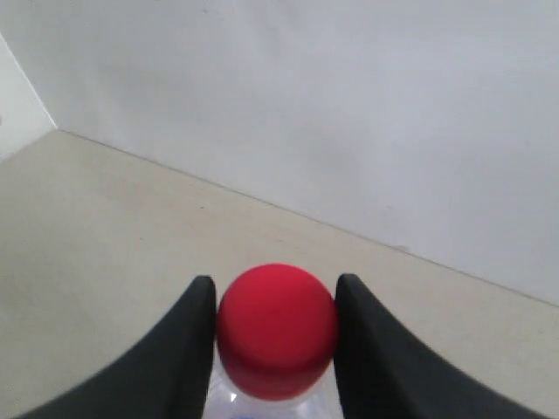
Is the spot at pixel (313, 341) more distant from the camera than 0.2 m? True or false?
false
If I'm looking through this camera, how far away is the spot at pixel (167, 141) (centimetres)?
That's 68.7 cm.
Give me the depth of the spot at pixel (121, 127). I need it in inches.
29.7 in from the camera.
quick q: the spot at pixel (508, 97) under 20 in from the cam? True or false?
true
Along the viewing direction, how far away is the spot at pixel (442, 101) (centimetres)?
I'd say 33.9 cm.
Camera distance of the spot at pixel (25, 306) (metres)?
It's about 0.573 m away.
